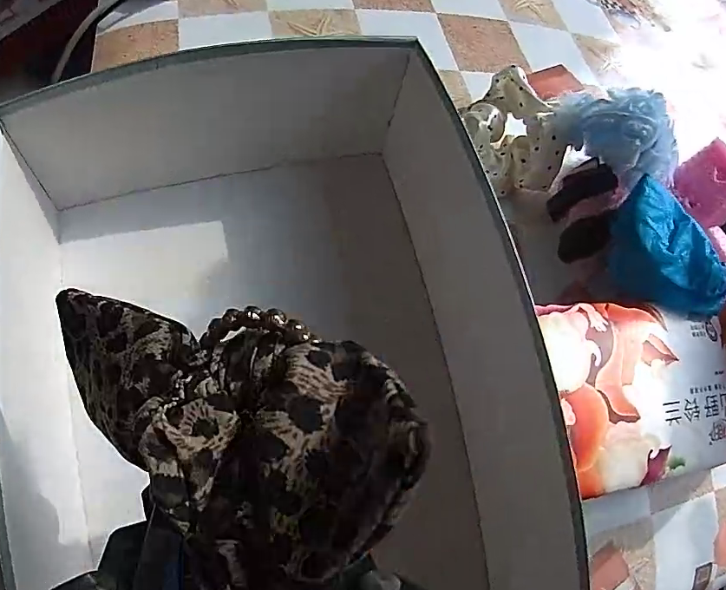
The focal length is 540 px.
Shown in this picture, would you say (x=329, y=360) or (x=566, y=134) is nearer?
(x=329, y=360)

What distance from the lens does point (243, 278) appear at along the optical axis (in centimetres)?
27.7

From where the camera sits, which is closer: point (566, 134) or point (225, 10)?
point (566, 134)

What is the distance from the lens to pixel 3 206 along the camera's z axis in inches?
7.24

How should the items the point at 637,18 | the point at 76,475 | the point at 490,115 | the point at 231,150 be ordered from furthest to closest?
the point at 637,18 > the point at 490,115 > the point at 231,150 > the point at 76,475

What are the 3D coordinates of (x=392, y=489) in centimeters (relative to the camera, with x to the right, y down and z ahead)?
(0.6, 3.0, 8.1)

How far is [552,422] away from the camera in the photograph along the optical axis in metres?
0.184

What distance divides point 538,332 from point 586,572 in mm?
89

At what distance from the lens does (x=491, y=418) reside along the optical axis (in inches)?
9.26

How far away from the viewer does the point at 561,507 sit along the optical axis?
0.178 meters

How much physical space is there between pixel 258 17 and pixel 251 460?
35.4 centimetres

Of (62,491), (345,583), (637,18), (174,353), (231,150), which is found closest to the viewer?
(345,583)

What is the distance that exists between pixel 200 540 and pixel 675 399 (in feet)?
0.790

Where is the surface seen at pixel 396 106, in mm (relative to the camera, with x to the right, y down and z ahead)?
(22, -101, 278)

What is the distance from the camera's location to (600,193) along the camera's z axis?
280 mm

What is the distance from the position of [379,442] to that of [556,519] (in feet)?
0.448

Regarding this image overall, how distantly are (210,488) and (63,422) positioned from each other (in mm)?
178

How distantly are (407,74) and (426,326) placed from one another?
0.429 feet

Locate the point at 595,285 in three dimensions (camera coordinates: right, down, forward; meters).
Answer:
(0.147, -0.009, 0.314)

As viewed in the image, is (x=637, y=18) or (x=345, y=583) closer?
(x=345, y=583)

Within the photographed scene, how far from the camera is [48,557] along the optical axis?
0.522 ft

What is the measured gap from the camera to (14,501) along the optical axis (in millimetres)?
143

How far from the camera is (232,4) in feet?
1.150
